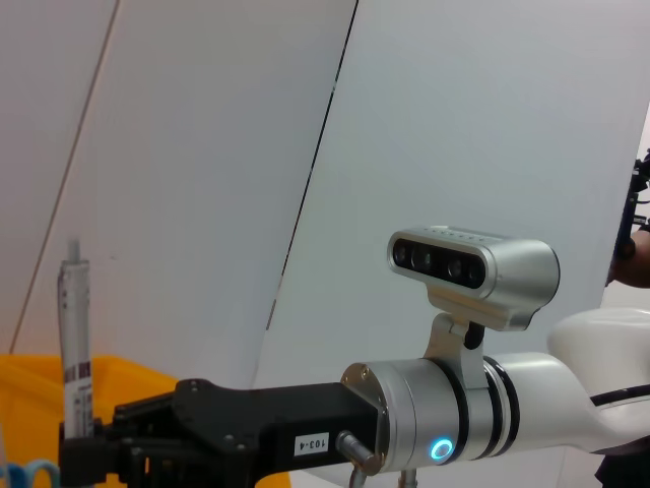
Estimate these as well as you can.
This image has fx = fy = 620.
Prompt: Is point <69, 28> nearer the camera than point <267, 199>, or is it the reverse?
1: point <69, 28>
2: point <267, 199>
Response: 1: point <69, 28>

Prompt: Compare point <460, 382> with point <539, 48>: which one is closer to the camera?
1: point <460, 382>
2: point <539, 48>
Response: 1: point <460, 382>

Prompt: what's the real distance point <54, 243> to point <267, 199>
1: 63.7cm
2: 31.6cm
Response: 2: 31.6cm

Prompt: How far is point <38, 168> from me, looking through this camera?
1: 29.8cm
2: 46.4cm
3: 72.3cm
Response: 2: 46.4cm

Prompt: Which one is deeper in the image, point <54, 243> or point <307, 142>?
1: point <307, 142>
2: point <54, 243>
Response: 1: point <307, 142>

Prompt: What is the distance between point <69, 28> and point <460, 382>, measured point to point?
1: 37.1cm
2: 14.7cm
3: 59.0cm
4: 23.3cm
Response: 1: 37.1cm

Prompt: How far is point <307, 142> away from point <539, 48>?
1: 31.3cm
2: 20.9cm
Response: 1: 31.3cm

